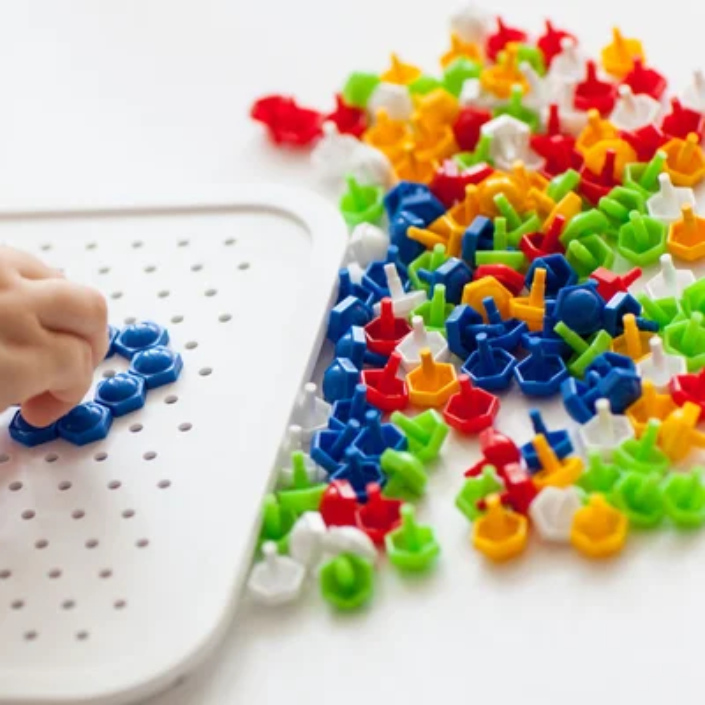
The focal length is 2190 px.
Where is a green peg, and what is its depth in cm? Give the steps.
Location: (411, 543)
Opposite edges: (400, 506), (420, 571)
Size in pixels = √((420 - 400)² + (571 - 506)²) = 68 px
Real size ≈ 1.9 cm
Depth = focal length · real size / size in pixels = 2190 · 1.9 / 68 = 61.2 cm
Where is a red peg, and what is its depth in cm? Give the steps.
Location: (556, 147)
Opposite edges: (550, 104), (561, 173)
Size in pixels = √((561 - 550)² + (173 - 104)²) = 70 px
Real size ≈ 2.3 cm
Depth = focal length · real size / size in pixels = 2190 · 2.3 / 70 = 72.0 cm
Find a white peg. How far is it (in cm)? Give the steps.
Location: (275, 577)
Opposite edges: (274, 543), (277, 603)
Size in pixels = √((277 - 274)² + (603 - 543)²) = 60 px
Real size ≈ 1.7 cm
Depth = focal length · real size / size in pixels = 2190 · 1.7 / 60 = 62.0 cm
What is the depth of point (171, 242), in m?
0.73
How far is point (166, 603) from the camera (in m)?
0.60
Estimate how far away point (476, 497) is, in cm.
60.9
